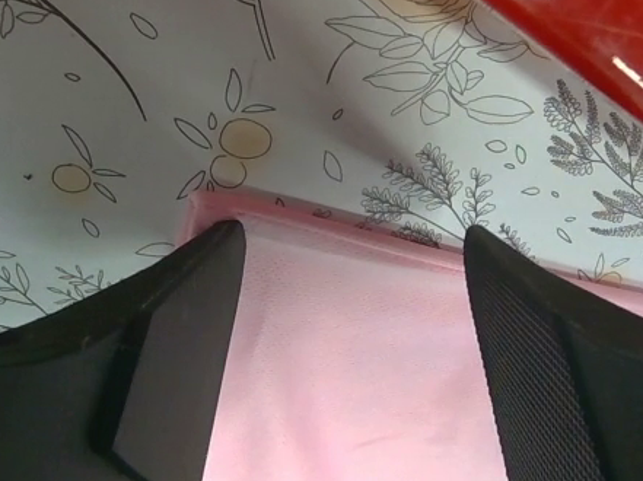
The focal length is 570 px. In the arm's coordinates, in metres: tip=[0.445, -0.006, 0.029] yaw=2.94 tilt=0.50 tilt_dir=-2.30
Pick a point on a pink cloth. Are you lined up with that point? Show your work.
Pink cloth: pixel (355, 410)
Going straight down, the gripper lands at: (338, 214)
Gap right in the picture: about 0.007 m
Gap up in the picture: about -0.083 m
Picture right, in the arm's axes = (cos(yaw), sin(yaw)) = (cos(2.94), sin(2.94)) = (-0.980, 0.200)
Picture up, in the arm's axes = (-sin(yaw), cos(yaw)) = (-0.200, -0.980)
Move = gap right * picture right + gap up * picture up = 0.007 * (-0.980, 0.200) + (-0.083) * (-0.200, -0.980) = (0.010, 0.083) m
Target = tip + move = (0.445, -0.006) + (0.010, 0.083) = (0.455, 0.077) m
Length of the move = sqrt(0.010^2 + 0.083^2) = 0.084 m
Lined up (within 0.02 m)? 0.084 >= 0.02, so no
